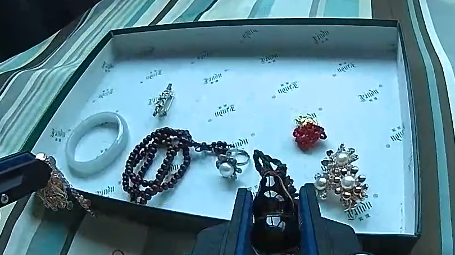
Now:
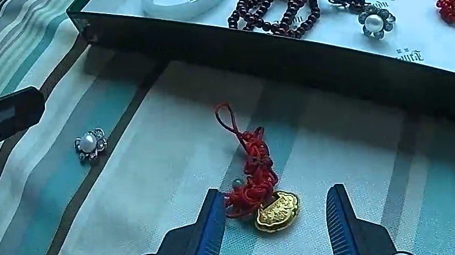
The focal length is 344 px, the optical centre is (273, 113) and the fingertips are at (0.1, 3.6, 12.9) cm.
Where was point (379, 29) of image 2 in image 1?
[231, 174]
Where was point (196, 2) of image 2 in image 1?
[103, 155]
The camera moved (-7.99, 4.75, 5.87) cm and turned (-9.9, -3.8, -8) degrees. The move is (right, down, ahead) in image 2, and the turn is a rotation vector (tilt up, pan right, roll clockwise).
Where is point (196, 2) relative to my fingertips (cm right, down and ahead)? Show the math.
Same point in image 1: (103, 155)
Lens distortion: too large to triangulate
Depth by eye ≈ 22.2 cm
Right of the camera ≈ -5.3 cm
Down from the camera ≈ -7.6 cm
Offset = (right, down, depth) - fingertips = (-5.3, -7.6, 22.2) - (0.1, 3.6, 12.9) = (-5.4, -11.2, 9.3) cm
If I closed now, would that point be between the fingertips? no
